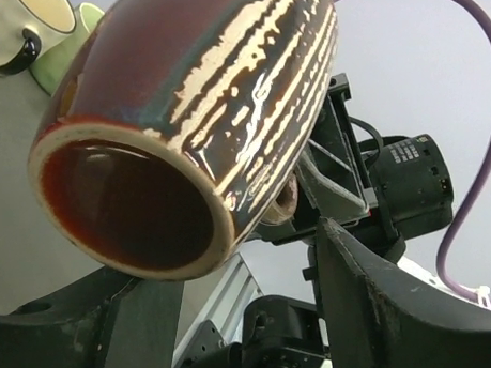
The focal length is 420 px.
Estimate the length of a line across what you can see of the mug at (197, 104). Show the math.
Real span ≈ 5.2 cm
Edge pixels: (92, 36), (294, 167)
Apparent span = √((294 − 92)² + (167 − 36)²) = 241 px
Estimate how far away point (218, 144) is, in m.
0.078
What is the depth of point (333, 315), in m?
0.116
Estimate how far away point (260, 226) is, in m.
0.209
